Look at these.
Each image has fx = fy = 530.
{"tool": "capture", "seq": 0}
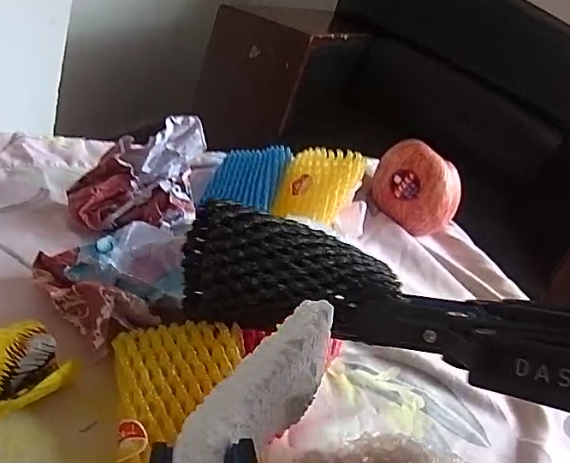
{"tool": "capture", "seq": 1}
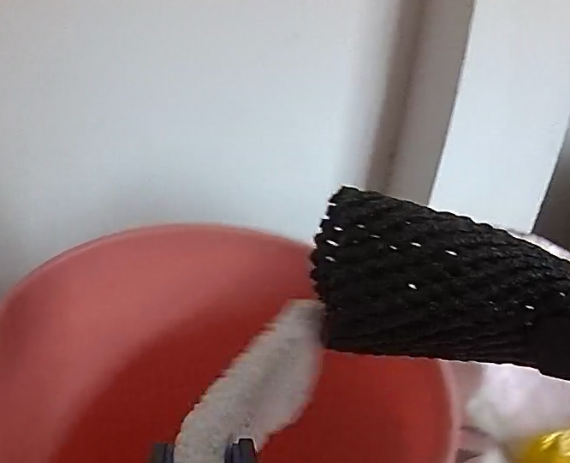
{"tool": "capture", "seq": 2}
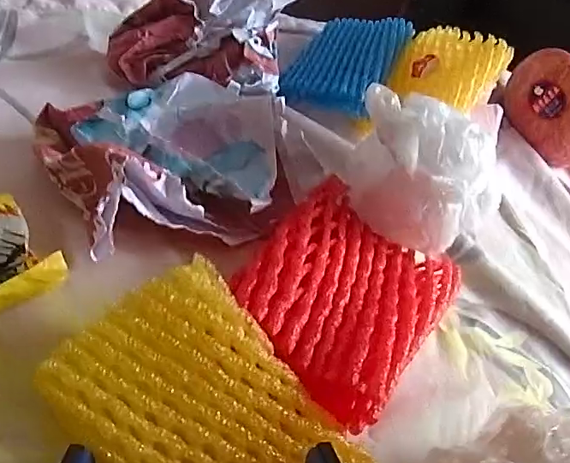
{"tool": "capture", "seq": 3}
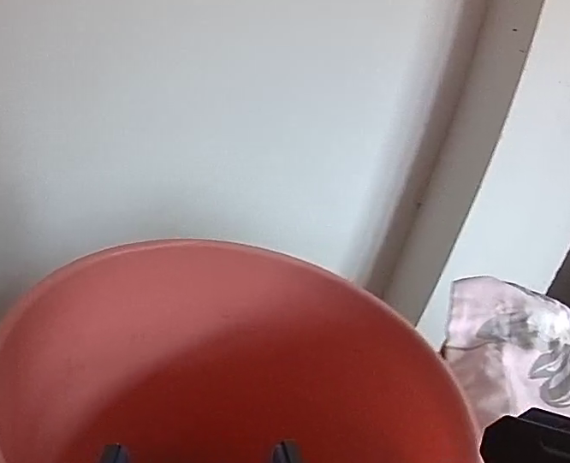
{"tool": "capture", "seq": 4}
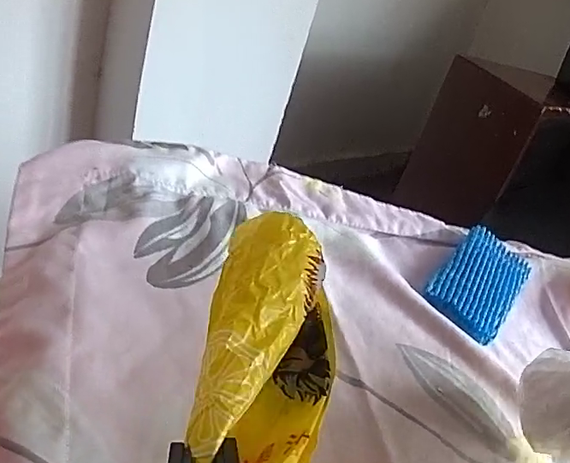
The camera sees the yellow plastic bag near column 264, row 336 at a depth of 13.5cm.
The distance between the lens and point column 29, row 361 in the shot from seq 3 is 22.1cm.
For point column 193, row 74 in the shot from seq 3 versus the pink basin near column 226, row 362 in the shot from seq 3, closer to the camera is the pink basin near column 226, row 362 in the shot from seq 3.
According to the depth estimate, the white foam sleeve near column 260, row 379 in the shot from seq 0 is 13.5cm from the camera.
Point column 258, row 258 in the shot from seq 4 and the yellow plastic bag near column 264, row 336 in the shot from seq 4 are 2.7cm apart.
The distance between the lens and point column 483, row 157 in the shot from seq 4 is 86.6cm.
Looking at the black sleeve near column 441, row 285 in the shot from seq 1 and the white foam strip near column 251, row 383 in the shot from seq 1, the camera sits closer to the white foam strip.
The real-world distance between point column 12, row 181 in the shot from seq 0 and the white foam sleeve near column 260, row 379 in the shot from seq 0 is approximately 25.7cm.
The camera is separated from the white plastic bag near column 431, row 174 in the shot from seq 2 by 17.7cm.
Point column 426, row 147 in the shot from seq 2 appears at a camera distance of 17.5cm.
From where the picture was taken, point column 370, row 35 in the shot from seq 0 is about 123.5cm away.
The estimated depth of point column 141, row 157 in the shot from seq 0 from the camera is 30.3cm.
